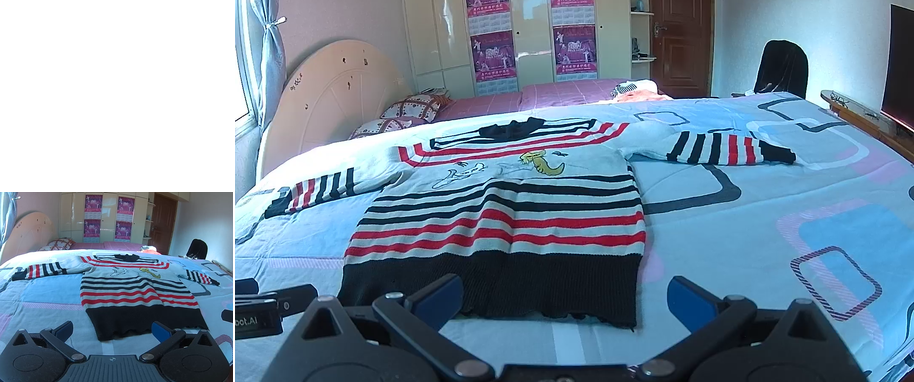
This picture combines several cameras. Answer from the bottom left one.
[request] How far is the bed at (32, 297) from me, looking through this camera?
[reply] Roughly 325 mm
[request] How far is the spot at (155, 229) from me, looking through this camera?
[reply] Roughly 3224 mm
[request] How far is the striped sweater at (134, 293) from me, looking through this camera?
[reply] Roughly 391 mm
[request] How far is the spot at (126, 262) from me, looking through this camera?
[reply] Roughly 644 mm
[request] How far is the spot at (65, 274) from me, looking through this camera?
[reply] Roughly 480 mm
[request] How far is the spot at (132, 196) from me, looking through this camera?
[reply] Roughly 2223 mm
